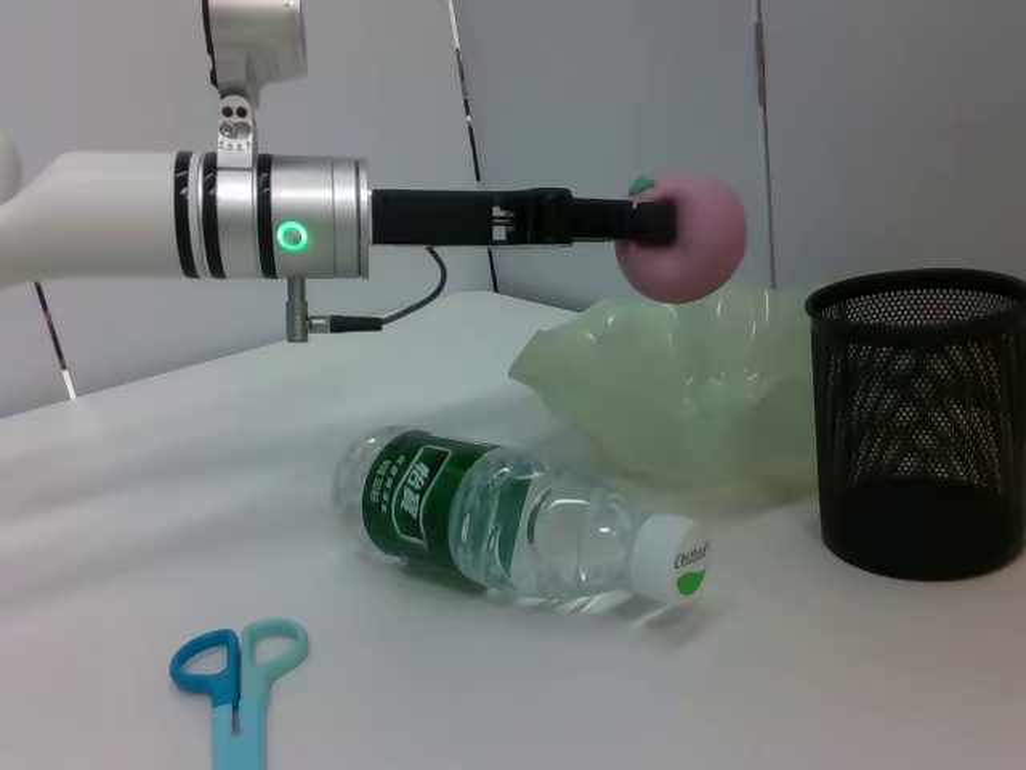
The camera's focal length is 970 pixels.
The bottle is the target. Which way does the scissors have to move in the image to reach it, right or left?
A: left
B: right
Answer: B
Does the bottle come in wider than 25 mm?
A: No
B: Yes
Answer: B
With the scissors as the reference, is the bottle down or up on screen?
A: up
B: down
Answer: A
